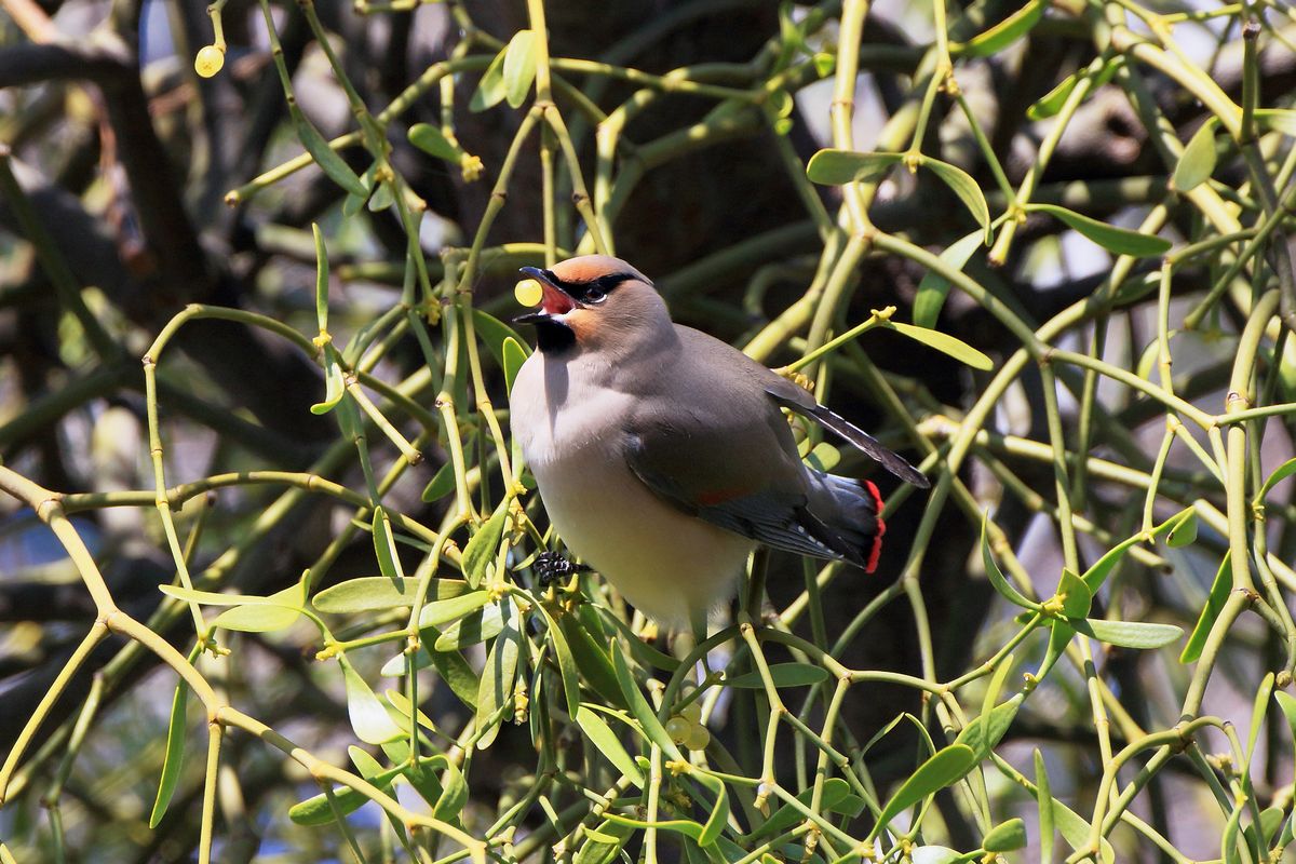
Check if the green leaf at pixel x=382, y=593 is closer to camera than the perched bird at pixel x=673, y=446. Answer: Yes
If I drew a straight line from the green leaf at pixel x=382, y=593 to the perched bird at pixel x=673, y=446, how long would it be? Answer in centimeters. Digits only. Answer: 17.1
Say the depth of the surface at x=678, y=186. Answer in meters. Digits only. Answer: 0.947
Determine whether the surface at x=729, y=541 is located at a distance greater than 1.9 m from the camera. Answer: No
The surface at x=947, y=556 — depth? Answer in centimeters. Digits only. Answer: 97.7
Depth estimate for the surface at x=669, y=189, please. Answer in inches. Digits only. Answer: 37.2
